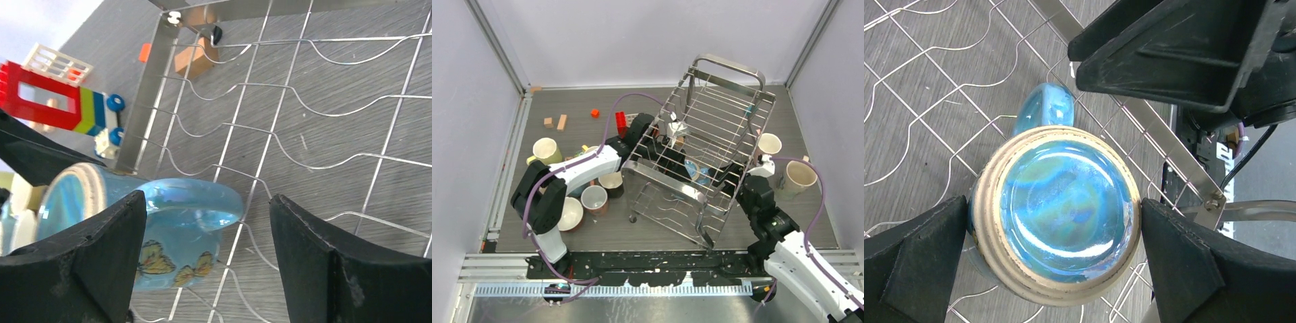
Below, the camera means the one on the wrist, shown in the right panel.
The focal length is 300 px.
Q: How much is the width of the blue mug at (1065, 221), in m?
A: 0.077m
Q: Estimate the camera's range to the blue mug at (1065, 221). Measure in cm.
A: 13.3cm
